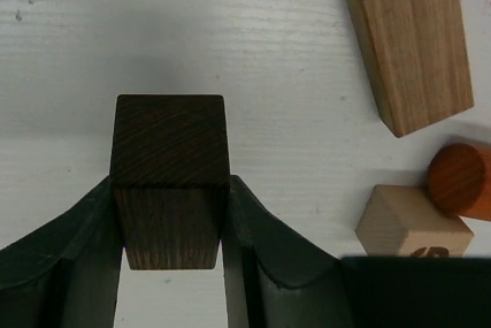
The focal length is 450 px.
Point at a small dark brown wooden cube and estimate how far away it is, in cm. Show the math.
Pixel: (169, 157)
Opposite edges: (110, 182), (229, 182)
Size in the image = 229 - 110 = 119 px
Actual size ≈ 3.1 cm
Depth = focal length × actual size / size in the image = 450 × 3.1 / 119 = 11.7 cm
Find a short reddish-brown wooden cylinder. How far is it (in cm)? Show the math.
Pixel: (485, 184)
Opposite edges: (479, 219), (490, 148)
Size in the image = √((490 - 479)² + (219 - 148)²) = 72 px
Actual size ≈ 2.8 cm
Depth = focal length × actual size / size in the image = 450 × 2.8 / 72 = 17.5 cm
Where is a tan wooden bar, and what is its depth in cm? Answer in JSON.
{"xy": [411, 42], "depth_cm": 14.6}
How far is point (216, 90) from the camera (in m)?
0.164
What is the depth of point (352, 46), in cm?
16.1
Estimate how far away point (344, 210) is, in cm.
20.4
